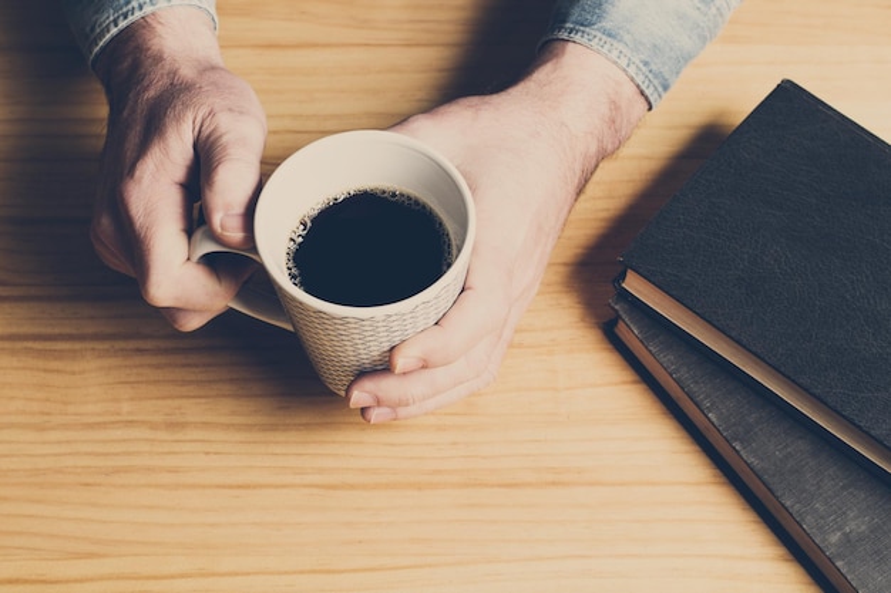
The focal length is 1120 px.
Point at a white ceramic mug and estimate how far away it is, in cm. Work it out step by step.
Location: (313, 187)
Edge pixels: (305, 349), (402, 135)
Apparent size = √((402 - 305)² + (349 - 135)²) = 235 px
Real size ≈ 9.4 cm
Distance from the camera = focal length · real size / apparent size = 1120 · 9.4 / 235 = 44.8 cm
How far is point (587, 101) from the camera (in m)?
0.566
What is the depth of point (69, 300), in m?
0.540
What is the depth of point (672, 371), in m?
0.506
